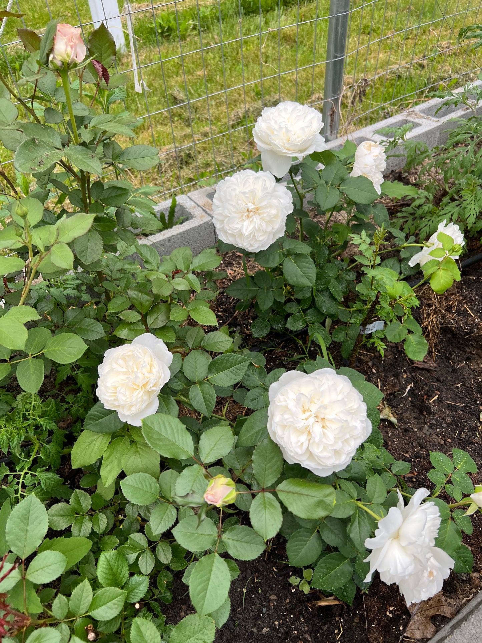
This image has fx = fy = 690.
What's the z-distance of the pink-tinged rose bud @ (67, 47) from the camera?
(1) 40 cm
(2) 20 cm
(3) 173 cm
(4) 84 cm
(4)
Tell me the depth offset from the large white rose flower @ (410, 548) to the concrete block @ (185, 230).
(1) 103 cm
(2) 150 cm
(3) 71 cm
(3)
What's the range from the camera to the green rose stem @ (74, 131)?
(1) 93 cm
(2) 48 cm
(1)
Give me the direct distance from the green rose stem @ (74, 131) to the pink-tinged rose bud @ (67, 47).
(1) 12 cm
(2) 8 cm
(1)
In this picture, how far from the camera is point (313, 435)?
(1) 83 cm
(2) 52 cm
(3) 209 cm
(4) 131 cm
(1)
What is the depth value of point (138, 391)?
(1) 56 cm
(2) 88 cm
(2)
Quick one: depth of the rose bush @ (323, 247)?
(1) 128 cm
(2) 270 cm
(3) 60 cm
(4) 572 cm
(1)
